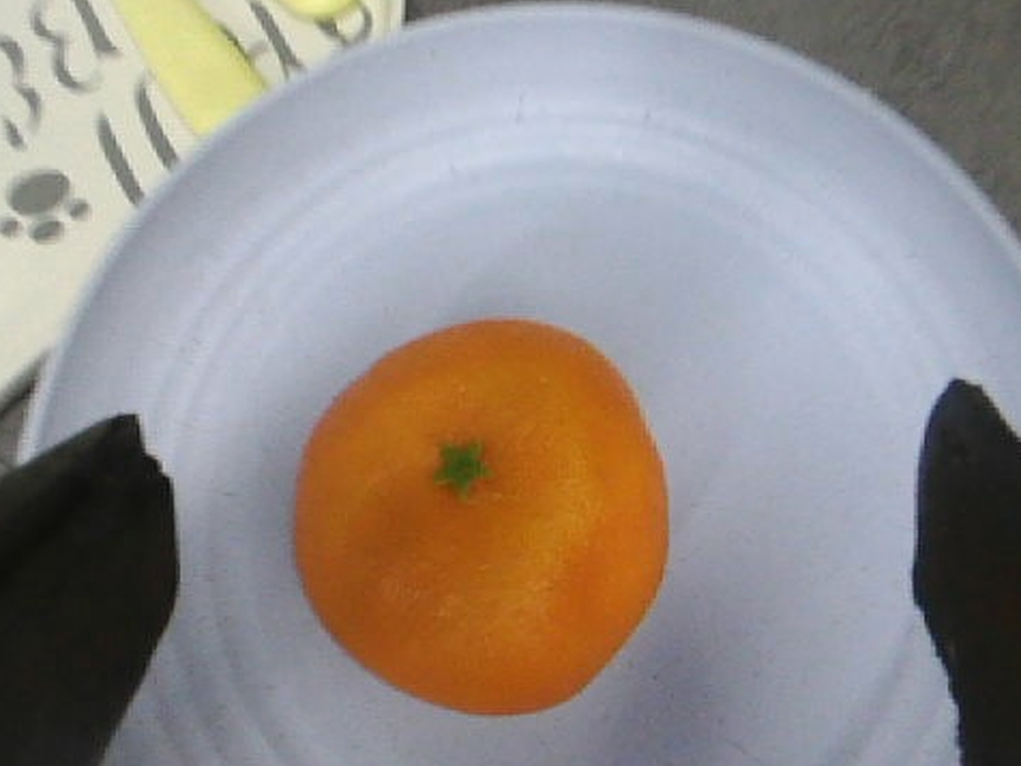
Let me know the depth of the orange at 481,507.
~18.1 cm
Looking at the orange at 481,507, how wide is it?
~6.7 cm
